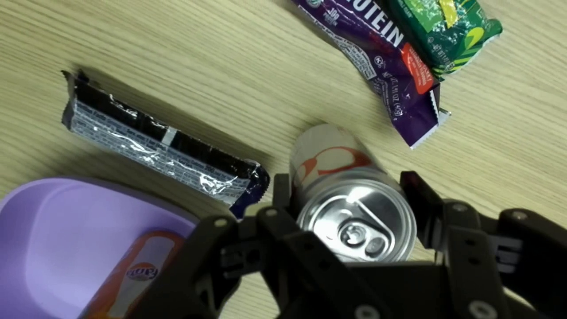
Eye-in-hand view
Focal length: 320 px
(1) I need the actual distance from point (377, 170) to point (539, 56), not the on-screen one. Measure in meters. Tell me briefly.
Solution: The real-world distance between point (377, 170) and point (539, 56) is approximately 0.179 meters.
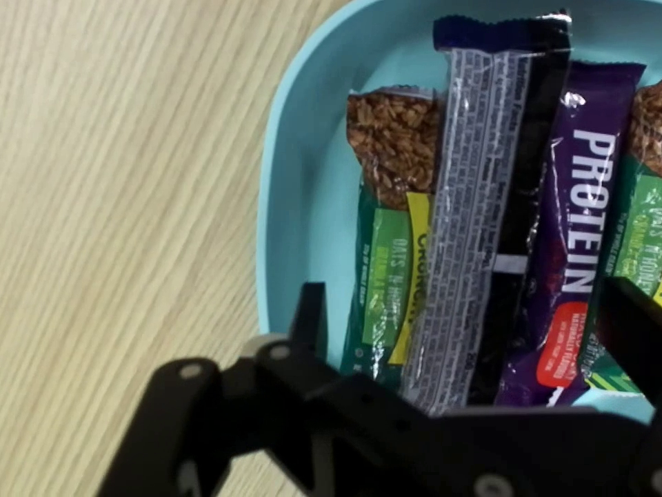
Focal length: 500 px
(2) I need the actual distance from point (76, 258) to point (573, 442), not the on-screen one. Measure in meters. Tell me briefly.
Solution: The real-world distance between point (76, 258) and point (573, 442) is approximately 0.213 meters.
